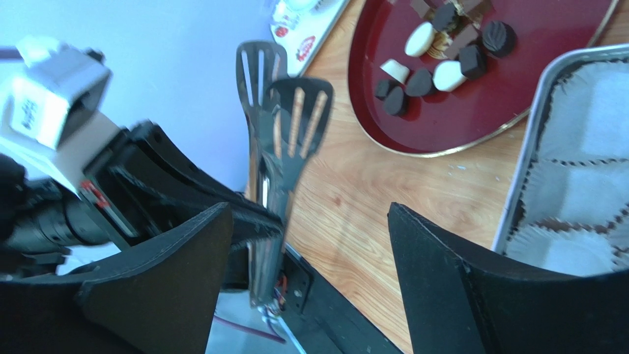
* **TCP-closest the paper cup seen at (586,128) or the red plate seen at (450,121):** the paper cup
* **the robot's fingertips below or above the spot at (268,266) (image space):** above
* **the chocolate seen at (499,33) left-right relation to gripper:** right
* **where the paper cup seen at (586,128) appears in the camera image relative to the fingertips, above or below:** above
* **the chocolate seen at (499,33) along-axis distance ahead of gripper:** 20.5 cm
